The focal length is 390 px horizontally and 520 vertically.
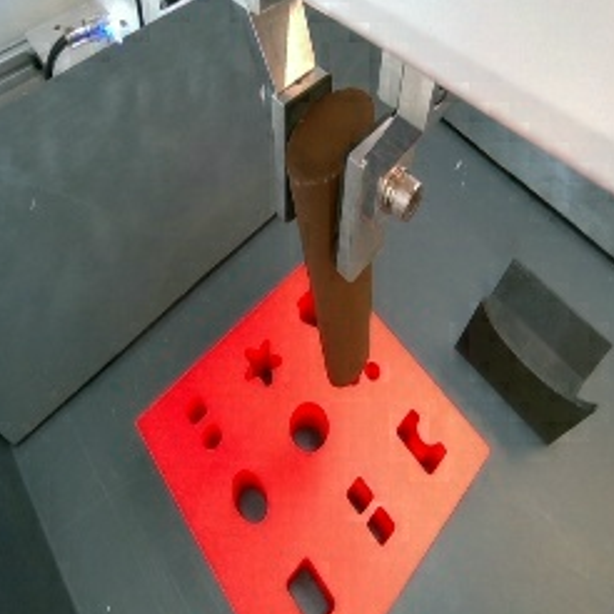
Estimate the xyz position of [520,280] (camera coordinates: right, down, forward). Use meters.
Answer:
(0.248, -0.023, 0.454)

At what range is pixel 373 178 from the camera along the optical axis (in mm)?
111

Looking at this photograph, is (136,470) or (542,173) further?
(542,173)

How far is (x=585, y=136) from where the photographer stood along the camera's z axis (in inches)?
2.34

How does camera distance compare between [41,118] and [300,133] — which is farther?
[41,118]

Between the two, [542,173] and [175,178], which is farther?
[542,173]

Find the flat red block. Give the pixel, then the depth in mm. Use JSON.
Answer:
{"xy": [220, 448], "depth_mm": 346}

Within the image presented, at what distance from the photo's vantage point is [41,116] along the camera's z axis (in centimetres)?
36.9

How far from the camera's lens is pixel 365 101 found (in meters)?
0.13

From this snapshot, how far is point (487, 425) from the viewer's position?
414mm

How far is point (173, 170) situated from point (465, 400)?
0.37 m

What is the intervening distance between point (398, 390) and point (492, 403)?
127 millimetres

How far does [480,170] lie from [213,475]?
48.0 centimetres

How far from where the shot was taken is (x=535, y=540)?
0.37 metres

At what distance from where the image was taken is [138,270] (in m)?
0.43

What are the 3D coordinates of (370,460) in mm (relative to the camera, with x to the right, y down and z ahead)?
(56, 102, 345)

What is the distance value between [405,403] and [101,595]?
0.30 metres

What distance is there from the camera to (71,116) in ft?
1.25
